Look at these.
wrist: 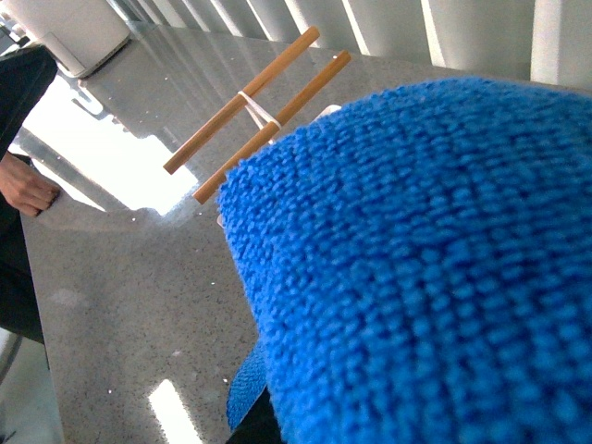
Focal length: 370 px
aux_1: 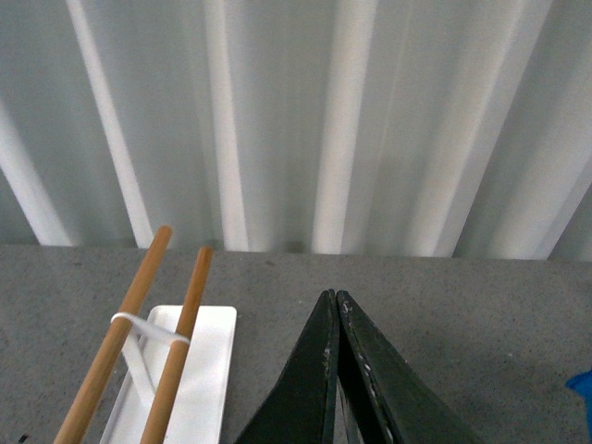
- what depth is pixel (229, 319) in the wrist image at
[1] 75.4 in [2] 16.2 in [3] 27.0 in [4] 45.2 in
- 2
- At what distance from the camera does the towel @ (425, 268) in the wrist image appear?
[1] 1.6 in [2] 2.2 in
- 2
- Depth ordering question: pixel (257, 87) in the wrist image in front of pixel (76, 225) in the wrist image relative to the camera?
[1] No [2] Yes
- 2
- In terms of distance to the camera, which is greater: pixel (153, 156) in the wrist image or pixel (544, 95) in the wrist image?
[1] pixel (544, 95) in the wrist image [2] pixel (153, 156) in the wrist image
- 2
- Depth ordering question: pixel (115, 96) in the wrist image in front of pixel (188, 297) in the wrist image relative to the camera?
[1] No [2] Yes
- 1
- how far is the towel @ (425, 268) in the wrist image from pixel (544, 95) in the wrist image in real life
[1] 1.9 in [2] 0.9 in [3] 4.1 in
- 1
